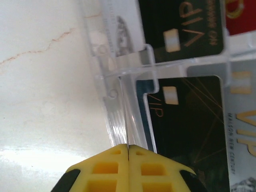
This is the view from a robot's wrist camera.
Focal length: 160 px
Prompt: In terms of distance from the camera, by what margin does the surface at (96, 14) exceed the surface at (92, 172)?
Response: 2 inches

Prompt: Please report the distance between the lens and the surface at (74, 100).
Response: 5 inches

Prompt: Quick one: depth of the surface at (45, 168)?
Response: 5 inches

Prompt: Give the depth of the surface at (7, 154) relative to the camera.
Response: 5 inches

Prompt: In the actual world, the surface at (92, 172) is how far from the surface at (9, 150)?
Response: 4 inches

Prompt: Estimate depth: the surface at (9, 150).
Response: 5 inches

